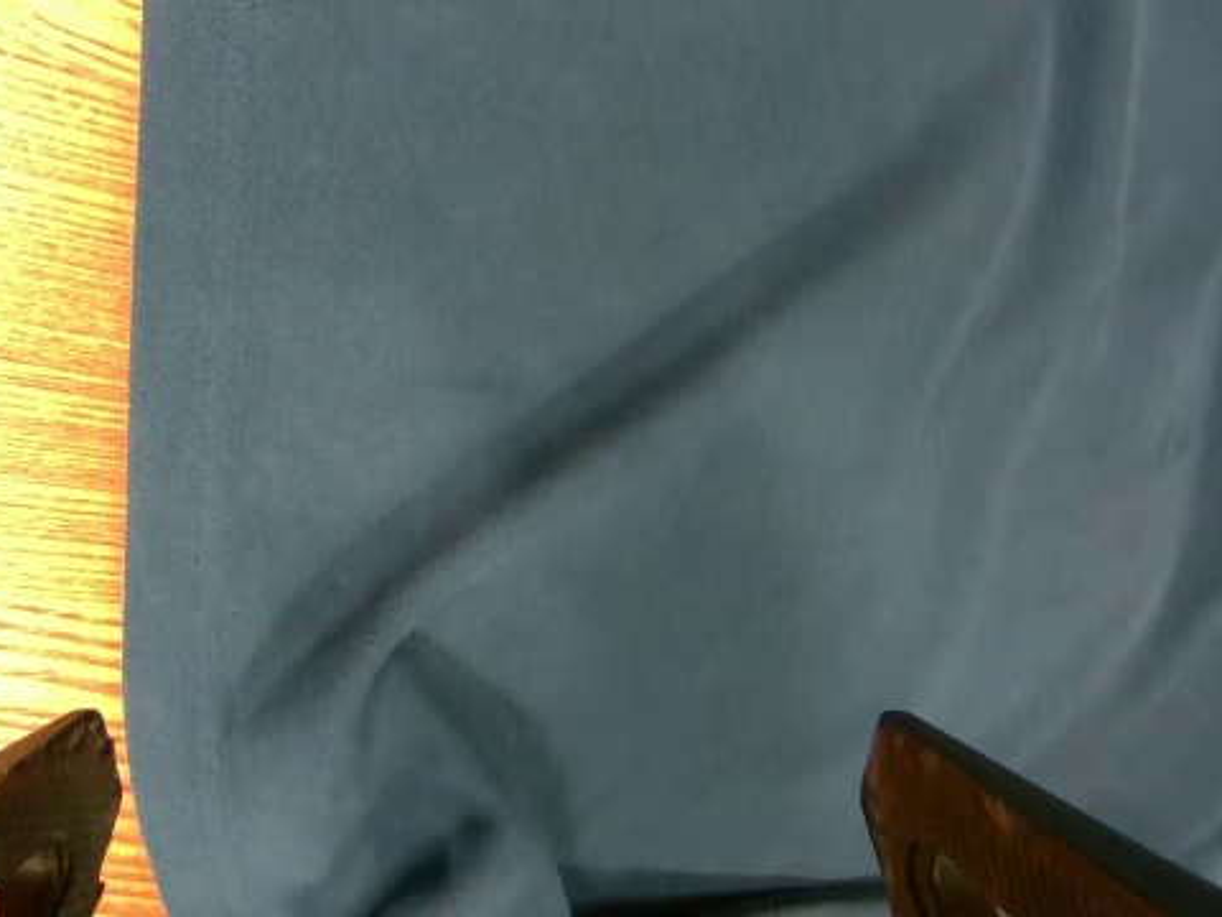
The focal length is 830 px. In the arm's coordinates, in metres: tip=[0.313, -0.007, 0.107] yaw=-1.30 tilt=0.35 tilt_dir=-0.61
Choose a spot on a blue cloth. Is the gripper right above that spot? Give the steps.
Blue cloth: pixel (719, 419)
Where the gripper would land: (362, 485)
Error right in the image ≈ 0.101 m
Error up in the image ≈ 0.012 m
Image right, in the arm's axes = (cos(yaw), sin(yaw)) = (cos(-1.30), sin(-1.30)) = (0.267, -0.964)
Image up, in the arm's axes = (-sin(yaw), cos(yaw)) = (0.964, 0.267)
Move = error right · image right + error up · image up = 0.101 · (0.267, -0.964) + 0.012 · (0.964, 0.267) = (0.039, -0.094) m
Goal = tip + move = (0.313, -0.007) + (0.039, -0.094) = (0.352, -0.101) m
Length of the move = √(0.039² + (-0.094)²) = 0.102 m
Lined up (within 0.02 m)? 0.102 ≥ 0.02, so no
